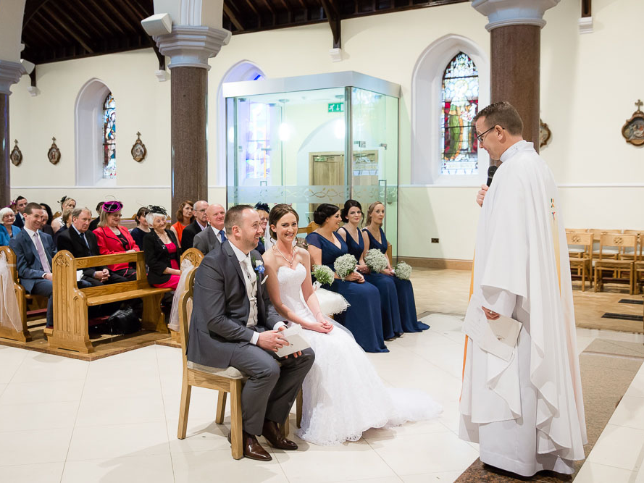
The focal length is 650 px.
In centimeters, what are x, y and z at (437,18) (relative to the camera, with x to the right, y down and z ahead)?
(216, -416, 1211)

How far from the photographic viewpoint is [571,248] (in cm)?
1101

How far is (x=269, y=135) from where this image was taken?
10888mm

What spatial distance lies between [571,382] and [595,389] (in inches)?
71.1

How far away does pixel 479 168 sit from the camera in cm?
1216

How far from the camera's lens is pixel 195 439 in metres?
3.80

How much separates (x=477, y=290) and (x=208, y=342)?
4.78 feet

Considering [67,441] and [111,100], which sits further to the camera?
[111,100]

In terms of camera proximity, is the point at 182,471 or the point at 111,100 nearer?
the point at 182,471

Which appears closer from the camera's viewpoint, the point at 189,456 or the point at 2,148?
the point at 189,456

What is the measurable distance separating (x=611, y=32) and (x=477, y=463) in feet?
30.9

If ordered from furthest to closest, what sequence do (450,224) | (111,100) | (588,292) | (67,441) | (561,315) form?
(111,100) > (450,224) > (588,292) > (67,441) > (561,315)

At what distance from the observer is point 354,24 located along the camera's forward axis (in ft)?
41.9

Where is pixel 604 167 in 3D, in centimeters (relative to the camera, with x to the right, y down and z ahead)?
(469, -123, 1082)

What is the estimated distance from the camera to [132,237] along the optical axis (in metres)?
7.22

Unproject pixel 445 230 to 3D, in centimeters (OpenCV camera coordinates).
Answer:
(235, -21, 1234)

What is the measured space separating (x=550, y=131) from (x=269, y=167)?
4836 millimetres

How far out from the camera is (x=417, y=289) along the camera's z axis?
991 centimetres

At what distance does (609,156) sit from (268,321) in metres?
8.81

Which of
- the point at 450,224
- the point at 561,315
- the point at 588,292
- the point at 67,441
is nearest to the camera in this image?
the point at 561,315

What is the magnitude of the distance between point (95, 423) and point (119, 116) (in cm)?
1281

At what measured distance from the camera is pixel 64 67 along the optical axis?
53.9ft

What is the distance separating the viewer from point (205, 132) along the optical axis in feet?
24.5
